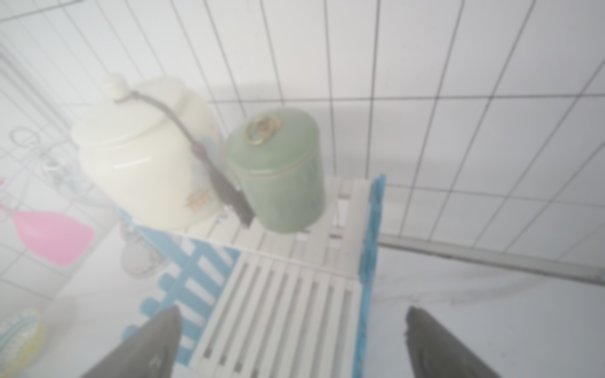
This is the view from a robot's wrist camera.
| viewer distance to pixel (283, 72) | 35 cm |
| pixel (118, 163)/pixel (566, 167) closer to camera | Pixel (118, 163) |
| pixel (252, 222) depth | 24 cm |
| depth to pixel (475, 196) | 39 cm |
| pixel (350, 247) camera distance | 22 cm |
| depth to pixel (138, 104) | 19 cm |
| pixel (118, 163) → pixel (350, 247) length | 21 cm |
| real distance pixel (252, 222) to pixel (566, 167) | 40 cm |
